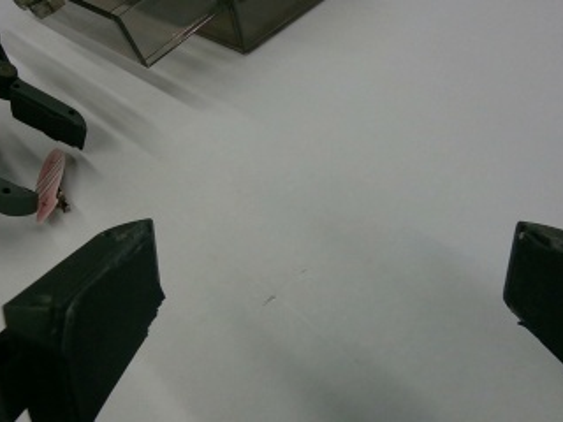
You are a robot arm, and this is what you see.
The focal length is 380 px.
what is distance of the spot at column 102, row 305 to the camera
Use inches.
2.7 inches
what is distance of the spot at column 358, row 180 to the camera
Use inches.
7.3 inches
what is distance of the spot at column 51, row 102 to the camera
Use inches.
8.4 inches
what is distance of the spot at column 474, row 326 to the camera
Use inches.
5.4 inches
